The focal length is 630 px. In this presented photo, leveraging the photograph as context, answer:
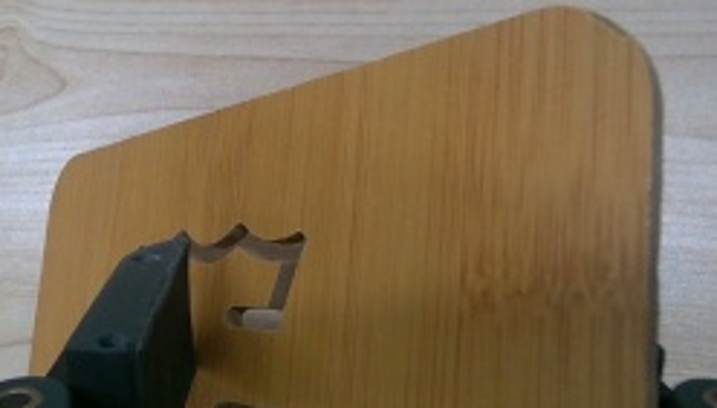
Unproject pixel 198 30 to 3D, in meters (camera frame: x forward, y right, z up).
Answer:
(0.164, -0.042, 0.045)

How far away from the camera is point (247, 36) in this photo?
0.163 m

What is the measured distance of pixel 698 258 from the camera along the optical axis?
141 millimetres

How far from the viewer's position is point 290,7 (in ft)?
0.535

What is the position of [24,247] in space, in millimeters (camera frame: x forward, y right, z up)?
(156, -88, -11)

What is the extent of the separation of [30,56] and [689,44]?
164 millimetres

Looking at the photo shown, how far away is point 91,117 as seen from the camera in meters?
0.162

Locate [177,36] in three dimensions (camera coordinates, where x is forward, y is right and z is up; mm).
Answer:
(165, -48, 44)

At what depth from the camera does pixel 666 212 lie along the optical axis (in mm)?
144

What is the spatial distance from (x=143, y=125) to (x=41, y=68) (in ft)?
0.118

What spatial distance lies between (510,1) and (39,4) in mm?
126

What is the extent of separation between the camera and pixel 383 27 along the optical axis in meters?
0.159

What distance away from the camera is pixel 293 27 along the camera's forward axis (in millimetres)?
162

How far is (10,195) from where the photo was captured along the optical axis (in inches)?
6.28

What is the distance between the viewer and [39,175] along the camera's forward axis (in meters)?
0.160
